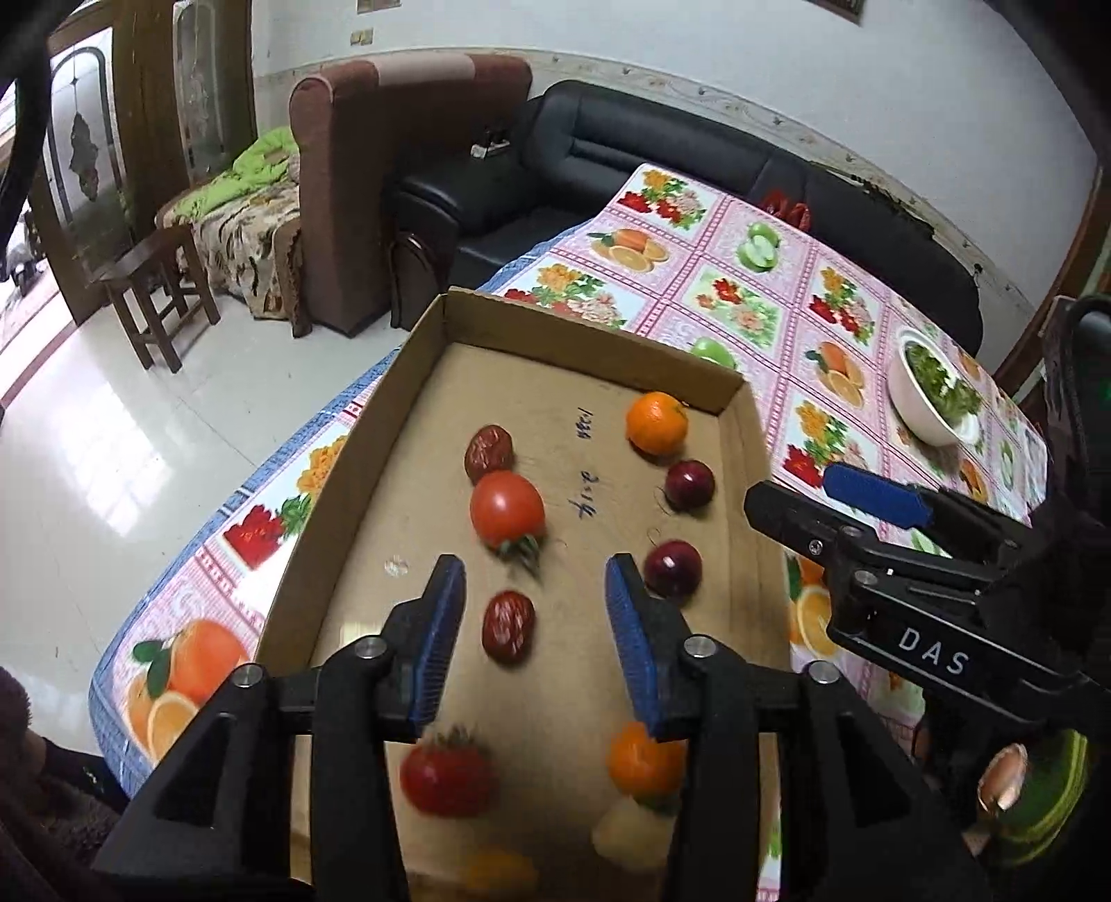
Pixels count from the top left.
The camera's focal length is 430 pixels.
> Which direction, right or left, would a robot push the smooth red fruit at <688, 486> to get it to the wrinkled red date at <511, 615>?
Left.
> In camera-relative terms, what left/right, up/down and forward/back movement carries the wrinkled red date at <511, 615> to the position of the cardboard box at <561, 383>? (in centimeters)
2.6 centimetres right, then 10.7 centimetres up, then 10.3 centimetres forward.
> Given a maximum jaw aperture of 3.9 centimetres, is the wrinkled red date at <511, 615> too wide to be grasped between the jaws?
No.
